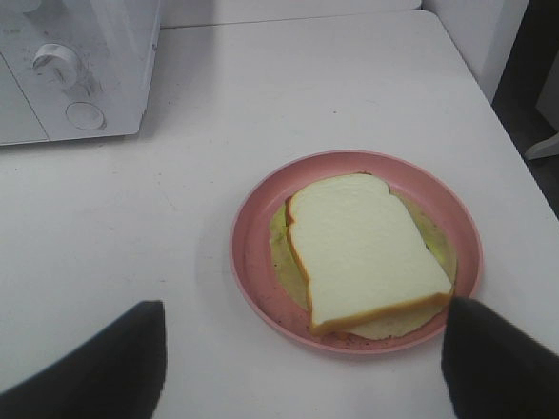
what's the side-to-side gap from the fingers to the sandwich seen at <367, 253>
Measure in inches. Answer: right by 2.1
So how far away from us is the sandwich seen at <367, 253> in this picture in inches? Leave out the unit. Answer: 14.6
In this picture, the pink plate seen at <255, 270> is left of the gripper or right? Answer: left
Would moving the gripper 4.8 inches in its pointing direction leave it still before the pink plate seen at <255, 270>? Answer: Yes.
